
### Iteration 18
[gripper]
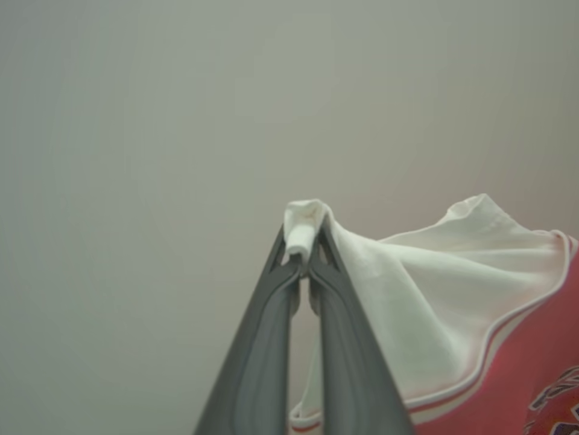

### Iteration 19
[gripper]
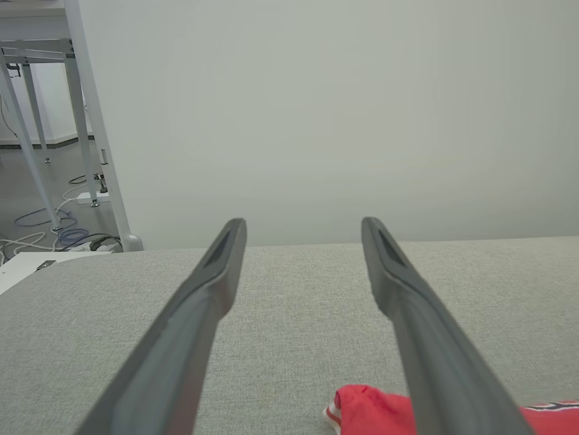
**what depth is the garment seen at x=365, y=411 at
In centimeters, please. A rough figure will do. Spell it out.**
Twenty centimetres

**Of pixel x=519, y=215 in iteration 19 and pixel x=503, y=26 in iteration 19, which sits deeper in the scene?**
Pixel x=519, y=215 in iteration 19

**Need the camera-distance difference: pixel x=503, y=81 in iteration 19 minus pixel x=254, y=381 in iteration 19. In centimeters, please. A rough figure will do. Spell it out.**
Thirty centimetres

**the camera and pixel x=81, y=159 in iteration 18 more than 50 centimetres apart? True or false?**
False

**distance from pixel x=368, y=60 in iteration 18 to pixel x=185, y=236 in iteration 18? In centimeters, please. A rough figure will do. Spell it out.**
Twenty-three centimetres

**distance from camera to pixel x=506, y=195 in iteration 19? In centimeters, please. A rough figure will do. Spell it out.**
Sixty-six centimetres

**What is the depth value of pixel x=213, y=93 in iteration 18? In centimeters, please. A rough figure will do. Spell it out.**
Twenty-six centimetres

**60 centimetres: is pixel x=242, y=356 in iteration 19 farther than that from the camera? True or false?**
False

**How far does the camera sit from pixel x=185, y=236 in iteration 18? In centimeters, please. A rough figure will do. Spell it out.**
Twenty-eight centimetres

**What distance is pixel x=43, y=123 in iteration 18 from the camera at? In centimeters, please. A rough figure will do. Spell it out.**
Twenty-six centimetres

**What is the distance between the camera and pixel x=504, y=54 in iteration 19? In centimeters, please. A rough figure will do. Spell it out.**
Fifty-three centimetres

